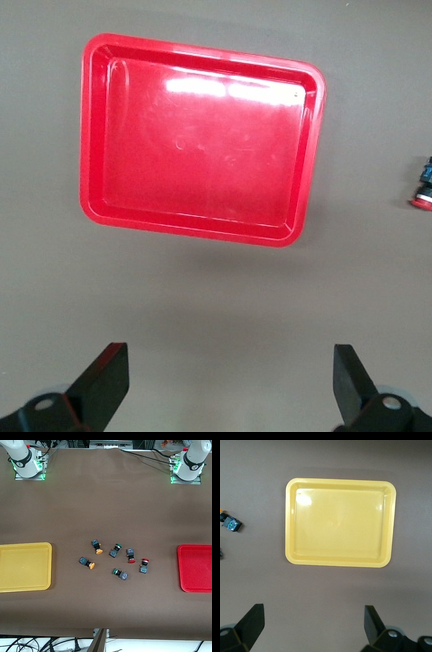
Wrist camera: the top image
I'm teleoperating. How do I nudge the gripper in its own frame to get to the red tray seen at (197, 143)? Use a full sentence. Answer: Your fingertips get to the red tray seen at (197, 143) if you move the hand 7.4 cm left, 14.4 cm up and 36.7 cm forward.
